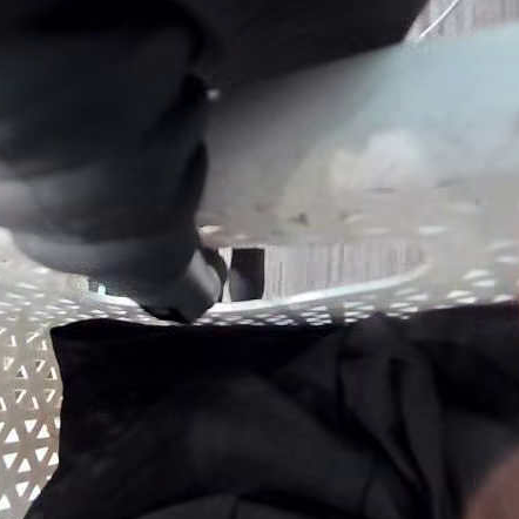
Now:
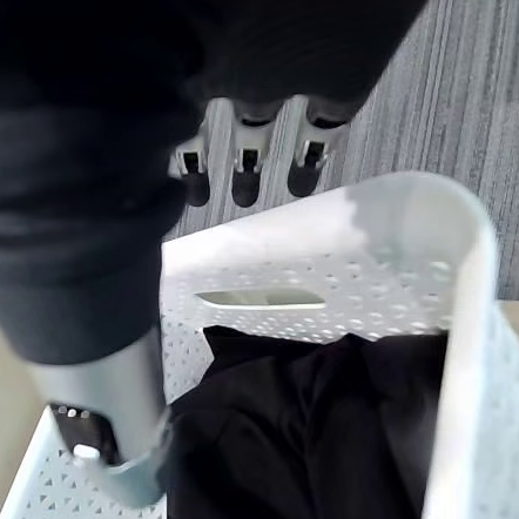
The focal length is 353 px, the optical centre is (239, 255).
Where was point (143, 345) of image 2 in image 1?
on the gripper
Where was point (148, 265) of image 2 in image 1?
on the gripper
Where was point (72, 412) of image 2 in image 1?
moved
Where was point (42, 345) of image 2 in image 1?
on the gripper
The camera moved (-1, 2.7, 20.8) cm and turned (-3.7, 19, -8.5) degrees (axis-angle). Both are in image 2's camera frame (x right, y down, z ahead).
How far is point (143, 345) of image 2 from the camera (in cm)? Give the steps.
In image 1: it moves with the camera, so can't triangulate
Estimated depth ~ 7.7 cm
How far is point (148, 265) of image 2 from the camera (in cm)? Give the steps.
In image 1: it moves with the camera, so can't triangulate
Estimated depth ~ 6.2 cm
